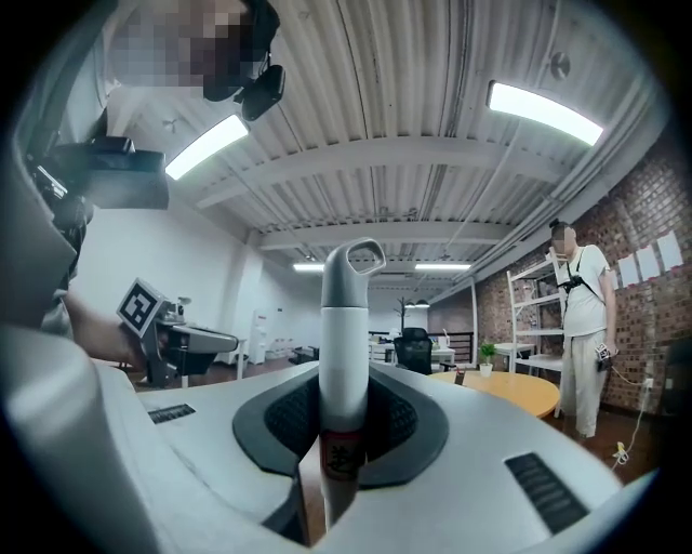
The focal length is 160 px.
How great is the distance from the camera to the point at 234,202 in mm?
3217

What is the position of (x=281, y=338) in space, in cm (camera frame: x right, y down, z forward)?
(-242.7, 241.0, 580.0)

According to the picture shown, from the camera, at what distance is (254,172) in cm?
224.2

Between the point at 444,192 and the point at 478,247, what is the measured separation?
8.789 feet

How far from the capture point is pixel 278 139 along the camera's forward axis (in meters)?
1.887

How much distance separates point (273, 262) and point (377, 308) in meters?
4.585

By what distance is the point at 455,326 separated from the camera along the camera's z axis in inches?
246.35

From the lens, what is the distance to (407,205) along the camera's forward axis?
3050mm

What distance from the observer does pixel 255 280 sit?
14.266 feet

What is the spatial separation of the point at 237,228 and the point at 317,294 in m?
5.156

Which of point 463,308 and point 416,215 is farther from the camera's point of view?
point 463,308

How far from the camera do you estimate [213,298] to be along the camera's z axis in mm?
3384

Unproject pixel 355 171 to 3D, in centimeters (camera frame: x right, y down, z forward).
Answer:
(16.5, -170.6, 242.6)

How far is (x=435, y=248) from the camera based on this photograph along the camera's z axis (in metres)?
4.579

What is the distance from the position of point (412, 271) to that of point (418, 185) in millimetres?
3719

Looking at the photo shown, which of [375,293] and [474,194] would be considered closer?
[474,194]
